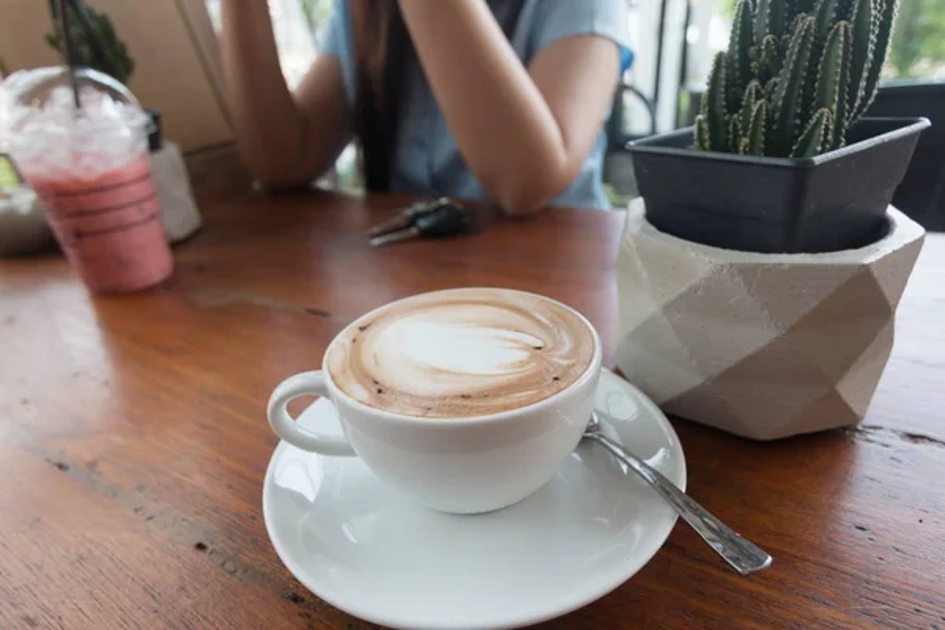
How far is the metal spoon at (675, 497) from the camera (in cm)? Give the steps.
Edges: (587, 427), (761, 570)
Actual span parallel to the image plane ~ 10.6 cm
Apparent span = sqrt((761 - 587)**2 + (570 - 427)**2) = 225 px
Focal length ~ 570 px
Depth = focal length * actual span / apparent span = 570 * 10.6 / 225 = 26.9 cm
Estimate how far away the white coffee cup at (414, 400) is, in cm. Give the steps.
Edges: (269, 400), (595, 400)
Actual span parallel to the image plane ~ 15.3 cm
Apparent span = 595 - 269 = 326 px
Depth = focal length * actual span / apparent span = 570 * 15.3 / 326 = 26.8 cm
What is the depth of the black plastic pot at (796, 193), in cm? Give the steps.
Edges: (627, 144), (928, 128)
Actual span parallel to the image plane ~ 16.7 cm
Apparent span = sqrt((928 - 627)**2 + (144 - 128)**2) = 301 px
Depth = focal length * actual span / apparent span = 570 * 16.7 / 301 = 31.6 cm
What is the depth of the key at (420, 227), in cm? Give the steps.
Edges: (369, 236), (472, 221)
Actual span parallel to the image plane ~ 13.9 cm
Apparent span = sqrt((472 - 369)**2 + (236 - 221)**2) = 104 px
Depth = focal length * actual span / apparent span = 570 * 13.9 / 104 = 76.2 cm
